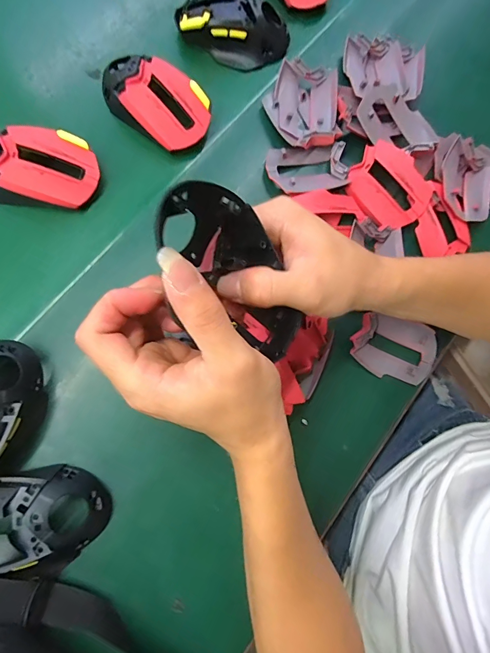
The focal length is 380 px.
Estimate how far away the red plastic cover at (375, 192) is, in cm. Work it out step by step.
Edges: (365, 148), (422, 215)
Physical span ~ 8.5 cm
Apparent span = sqrt((422 - 365)**2 + (215 - 148)**2) = 88 px
Distance = focal length * physical span / apparent span = 380 * 8.5 / 88 = 36.7 cm
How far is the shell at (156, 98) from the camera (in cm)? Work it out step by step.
Edges: (105, 67), (206, 133)
Physical span ~ 11.6 cm
Apparent span = sqrt((206 - 105)**2 + (133 - 67)**2) = 121 px
Distance = focal length * physical span / apparent span = 380 * 11.6 / 121 = 36.4 cm
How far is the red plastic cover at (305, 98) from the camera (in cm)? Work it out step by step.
Edges: (298, 59), (298, 147)
Physical span ~ 8.8 cm
Apparent span = 147 - 59 = 88 px
Distance = focal length * physical span / apparent span = 380 * 8.8 / 88 = 38.0 cm
